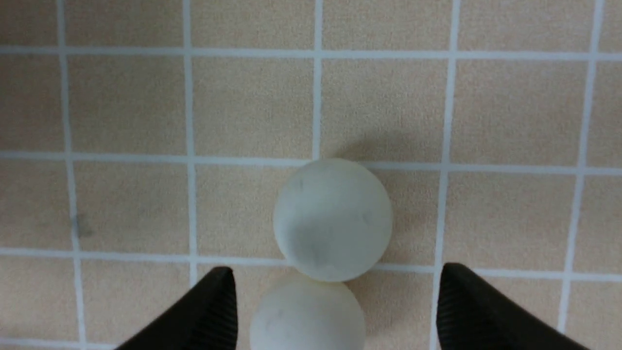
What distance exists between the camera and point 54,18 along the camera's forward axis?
0.160m

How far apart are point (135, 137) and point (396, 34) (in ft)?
0.336

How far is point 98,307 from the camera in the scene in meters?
0.178

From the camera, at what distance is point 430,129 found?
159 mm

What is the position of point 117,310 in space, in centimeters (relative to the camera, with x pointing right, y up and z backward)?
(-8.1, -5.1, -17.7)

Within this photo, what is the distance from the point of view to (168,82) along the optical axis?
0.162 meters

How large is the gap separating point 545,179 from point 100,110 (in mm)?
165

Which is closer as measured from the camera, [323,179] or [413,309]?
[323,179]

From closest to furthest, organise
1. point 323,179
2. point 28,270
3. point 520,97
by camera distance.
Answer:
1. point 323,179
2. point 520,97
3. point 28,270

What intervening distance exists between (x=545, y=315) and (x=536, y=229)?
0.112ft

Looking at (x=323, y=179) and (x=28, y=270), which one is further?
(x=28, y=270)

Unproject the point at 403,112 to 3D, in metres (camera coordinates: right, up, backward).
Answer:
(0.030, 0.025, -0.159)

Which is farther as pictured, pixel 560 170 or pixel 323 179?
pixel 560 170

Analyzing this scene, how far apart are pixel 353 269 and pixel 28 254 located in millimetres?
132

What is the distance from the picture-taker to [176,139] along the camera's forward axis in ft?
0.540

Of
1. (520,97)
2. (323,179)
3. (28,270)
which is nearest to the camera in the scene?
(323,179)

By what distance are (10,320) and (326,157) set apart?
146mm

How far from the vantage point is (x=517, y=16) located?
151mm

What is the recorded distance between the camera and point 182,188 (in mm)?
168

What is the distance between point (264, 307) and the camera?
0.146 m

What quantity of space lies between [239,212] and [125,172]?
4.6cm

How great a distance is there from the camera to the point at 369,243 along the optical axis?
131 millimetres

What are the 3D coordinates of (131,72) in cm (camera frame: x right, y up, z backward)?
(-6.9, 4.0, -16.2)
